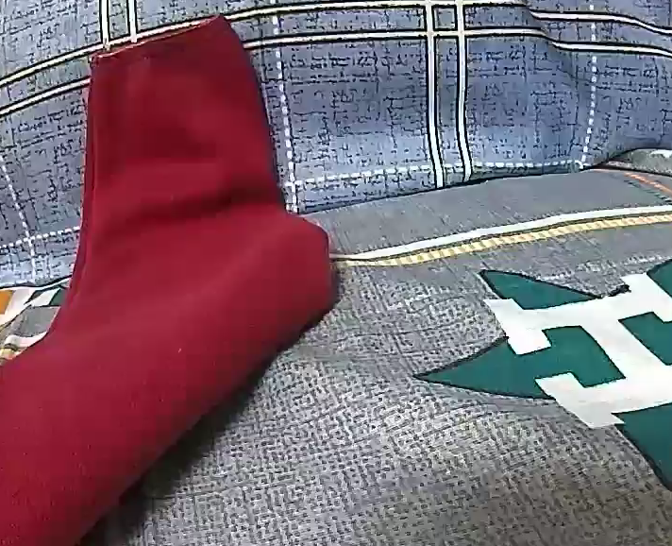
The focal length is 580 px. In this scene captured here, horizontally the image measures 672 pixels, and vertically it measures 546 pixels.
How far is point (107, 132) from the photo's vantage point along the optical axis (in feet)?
0.894

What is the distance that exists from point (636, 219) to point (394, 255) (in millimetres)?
98

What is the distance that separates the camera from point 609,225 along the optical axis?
0.210m

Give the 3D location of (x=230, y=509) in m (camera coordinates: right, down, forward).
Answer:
(-0.027, 0.054, 0.130)

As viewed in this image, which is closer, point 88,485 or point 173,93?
point 88,485

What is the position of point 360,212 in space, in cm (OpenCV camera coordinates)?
(1.0, -2.8, 27.1)

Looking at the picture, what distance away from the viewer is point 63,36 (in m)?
0.263

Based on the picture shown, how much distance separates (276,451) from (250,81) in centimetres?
18.9

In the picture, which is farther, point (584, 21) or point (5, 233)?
point (5, 233)

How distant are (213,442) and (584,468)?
9.6 centimetres

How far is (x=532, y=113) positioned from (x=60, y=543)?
27.2 cm

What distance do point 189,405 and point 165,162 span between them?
0.534ft

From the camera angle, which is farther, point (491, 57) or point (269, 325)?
point (491, 57)

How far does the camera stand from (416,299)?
184 mm

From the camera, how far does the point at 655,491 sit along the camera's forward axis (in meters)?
0.104

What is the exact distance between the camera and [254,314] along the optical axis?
16.7cm

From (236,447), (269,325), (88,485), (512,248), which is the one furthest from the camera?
(512,248)

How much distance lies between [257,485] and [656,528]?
0.093 m

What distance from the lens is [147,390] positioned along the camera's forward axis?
137 mm

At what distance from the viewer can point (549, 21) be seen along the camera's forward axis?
25.5 cm

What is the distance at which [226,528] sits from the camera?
0.126 metres

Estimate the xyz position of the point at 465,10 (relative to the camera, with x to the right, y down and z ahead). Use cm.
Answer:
(5.4, -12.9, 25.8)

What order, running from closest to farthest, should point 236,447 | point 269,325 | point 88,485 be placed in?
point 88,485, point 236,447, point 269,325
